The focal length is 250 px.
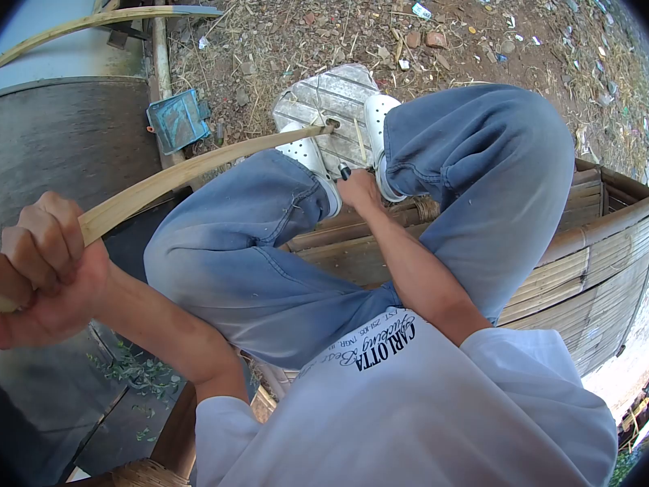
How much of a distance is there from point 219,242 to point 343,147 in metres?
0.43

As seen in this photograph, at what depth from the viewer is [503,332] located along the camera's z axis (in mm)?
189

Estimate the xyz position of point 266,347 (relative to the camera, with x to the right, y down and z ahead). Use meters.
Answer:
(-0.078, 0.141, 0.310)

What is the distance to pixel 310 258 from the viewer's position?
2.971 ft

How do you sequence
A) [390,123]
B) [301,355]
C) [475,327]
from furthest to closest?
[390,123]
[301,355]
[475,327]

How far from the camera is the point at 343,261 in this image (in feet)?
2.97

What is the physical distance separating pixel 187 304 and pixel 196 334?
4.0 cm

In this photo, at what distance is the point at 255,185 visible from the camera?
41.2 cm

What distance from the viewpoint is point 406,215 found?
80.3 centimetres

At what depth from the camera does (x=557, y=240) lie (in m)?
0.40

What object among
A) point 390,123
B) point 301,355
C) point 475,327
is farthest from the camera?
point 390,123

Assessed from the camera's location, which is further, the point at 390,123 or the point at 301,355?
the point at 390,123

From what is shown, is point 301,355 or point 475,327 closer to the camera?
point 475,327

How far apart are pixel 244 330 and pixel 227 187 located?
22.0 centimetres

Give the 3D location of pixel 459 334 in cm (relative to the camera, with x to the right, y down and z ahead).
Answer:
(13.5, 9.2, 21.3)

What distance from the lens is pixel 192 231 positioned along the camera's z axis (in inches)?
10.48

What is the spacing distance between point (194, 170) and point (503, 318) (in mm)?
637

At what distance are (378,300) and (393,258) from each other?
6.5 cm

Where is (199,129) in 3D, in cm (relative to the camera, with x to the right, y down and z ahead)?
(-63.9, -58.1, 106.2)

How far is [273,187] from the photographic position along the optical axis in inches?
17.53

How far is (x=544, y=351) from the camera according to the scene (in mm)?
162

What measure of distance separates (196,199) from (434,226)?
33.3 cm
